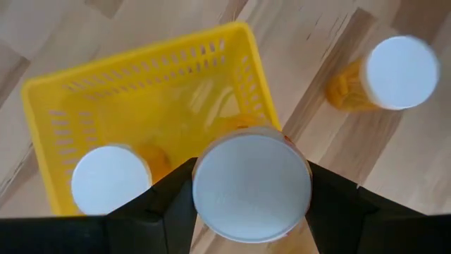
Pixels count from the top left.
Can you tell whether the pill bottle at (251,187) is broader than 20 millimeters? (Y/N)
Y.
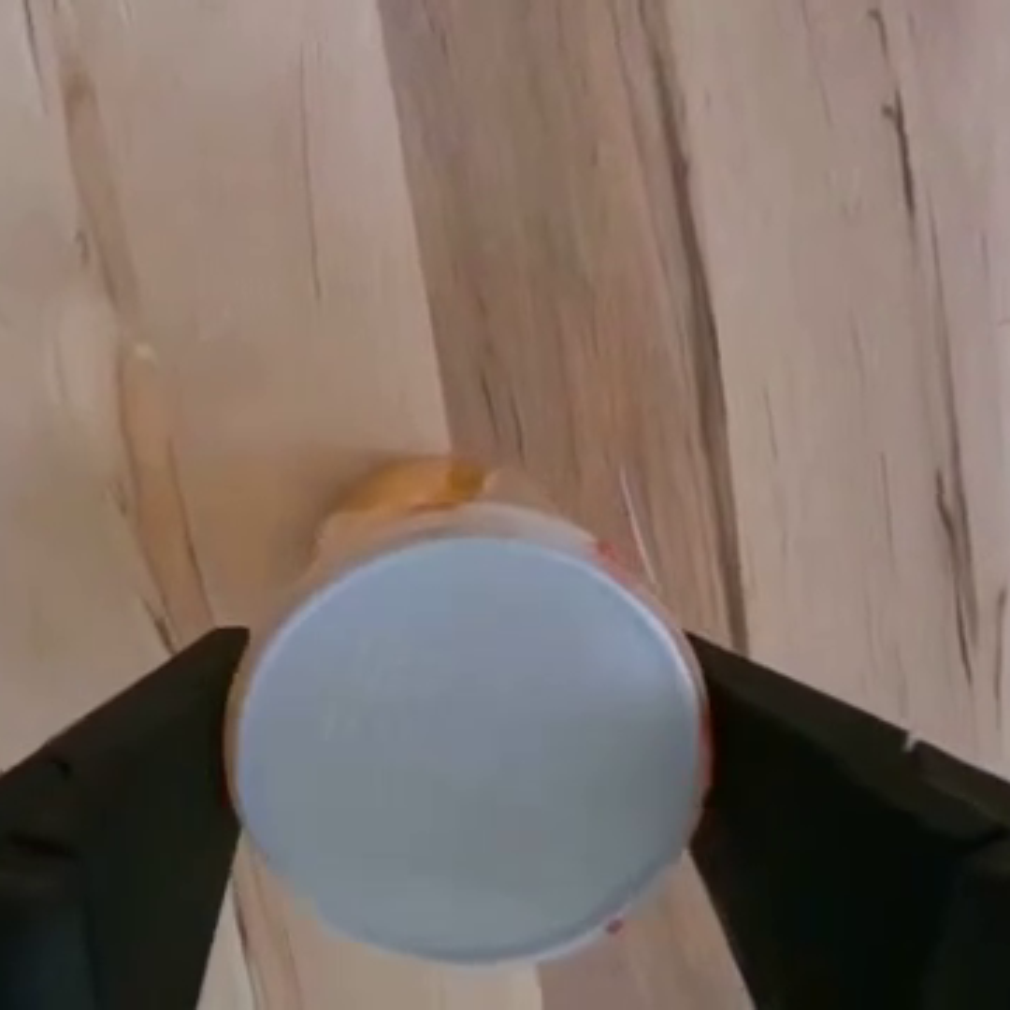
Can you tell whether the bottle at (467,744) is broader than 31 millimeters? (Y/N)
Y.
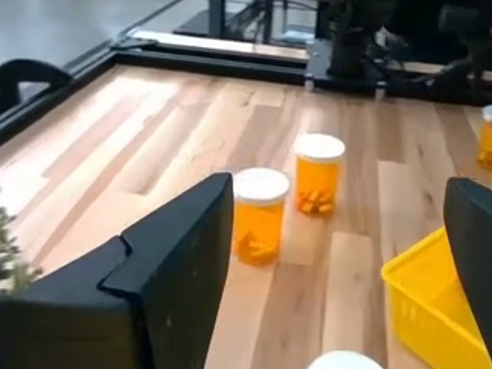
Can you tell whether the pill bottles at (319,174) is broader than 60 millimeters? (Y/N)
N.
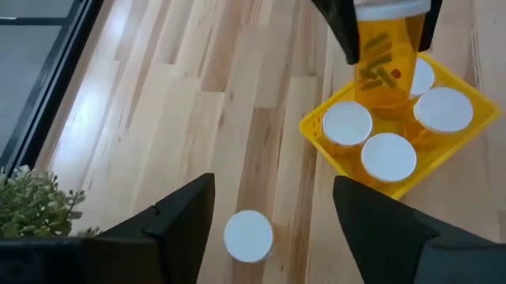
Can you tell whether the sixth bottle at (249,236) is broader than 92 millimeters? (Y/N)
N.
